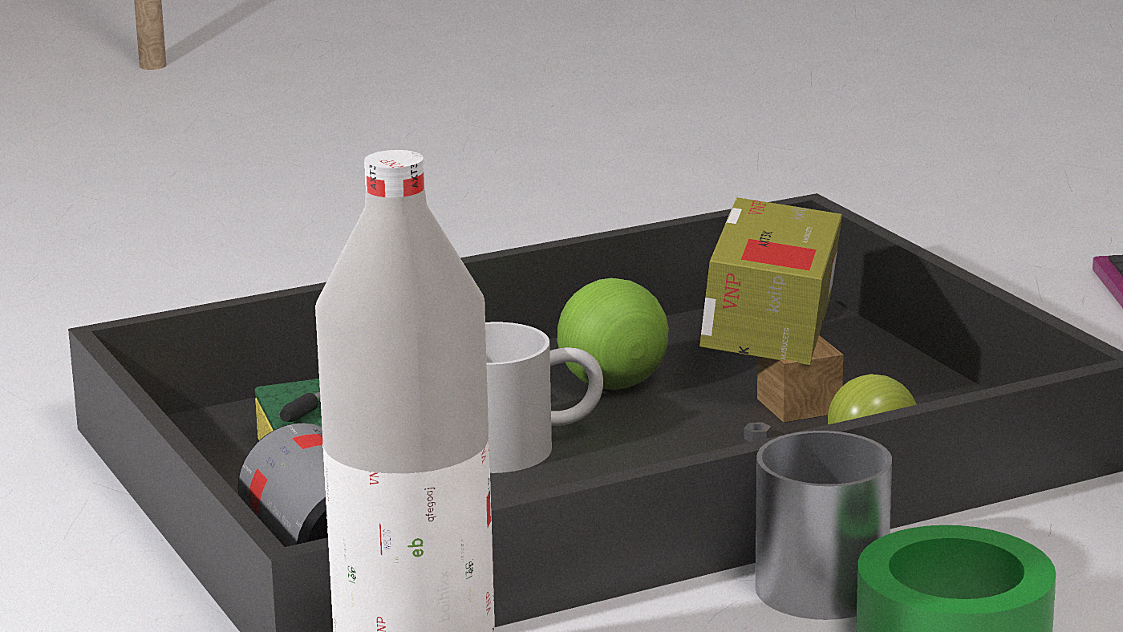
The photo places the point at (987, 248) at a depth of two hundred five centimetres.
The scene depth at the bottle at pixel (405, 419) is one hundred twenty-eight centimetres.
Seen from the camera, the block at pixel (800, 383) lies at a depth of one hundred seventy-one centimetres.
